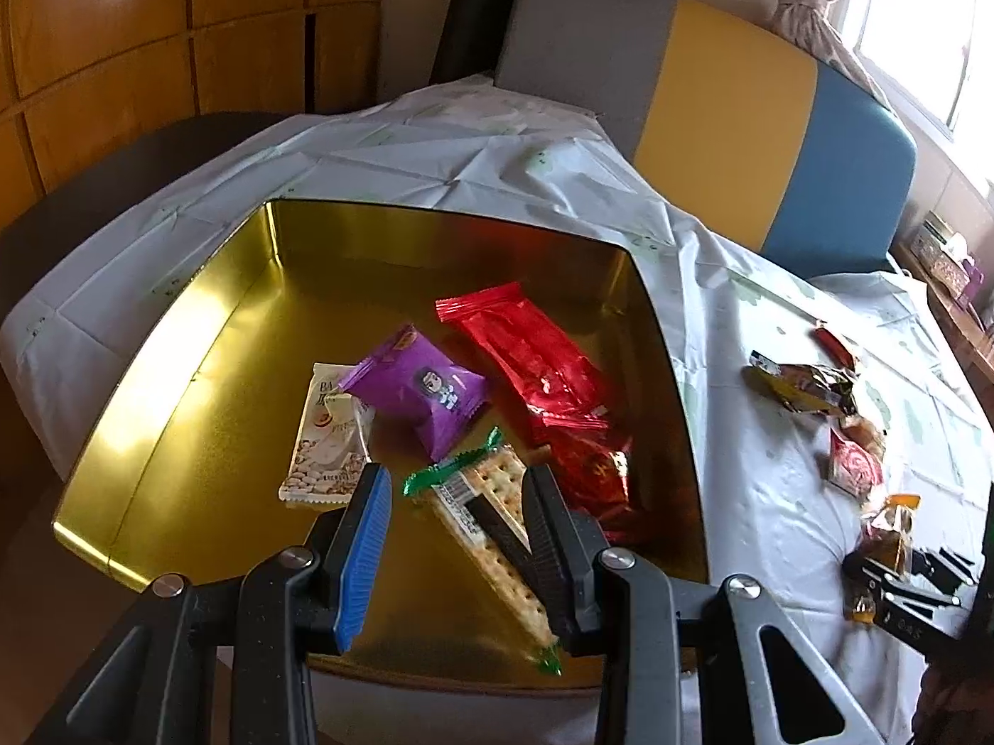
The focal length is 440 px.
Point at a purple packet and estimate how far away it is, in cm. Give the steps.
Location: (408, 379)
Edge pixels: (371, 353), (467, 426)
Span in pixels = sqrt((467 - 371)^2 + (426 - 353)^2) = 121 px
Physical span ≈ 6.1 cm
Depth = focal length * physical span / span in pixels = 440 * 6.1 / 121 = 22.2 cm
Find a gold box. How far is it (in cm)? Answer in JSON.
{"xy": [179, 472], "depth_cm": 19.6}
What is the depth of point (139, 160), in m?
0.485
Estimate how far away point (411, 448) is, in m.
0.222
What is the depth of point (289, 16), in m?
0.776
